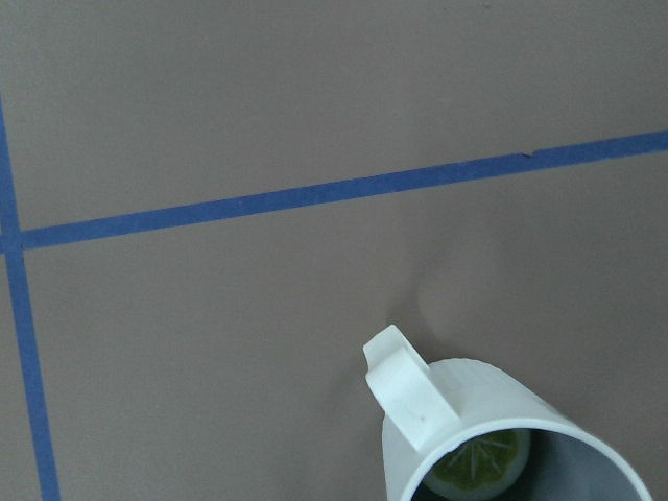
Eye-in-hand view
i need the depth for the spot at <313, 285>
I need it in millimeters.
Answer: approx. 247 millimeters
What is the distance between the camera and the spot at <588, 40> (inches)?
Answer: approx. 9.5 inches
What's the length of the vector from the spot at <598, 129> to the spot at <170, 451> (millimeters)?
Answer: approx. 271 millimeters
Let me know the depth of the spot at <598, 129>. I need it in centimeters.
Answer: approx. 24.1 centimeters
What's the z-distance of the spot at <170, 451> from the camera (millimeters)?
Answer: approx. 251 millimeters
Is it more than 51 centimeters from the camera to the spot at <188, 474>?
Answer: no
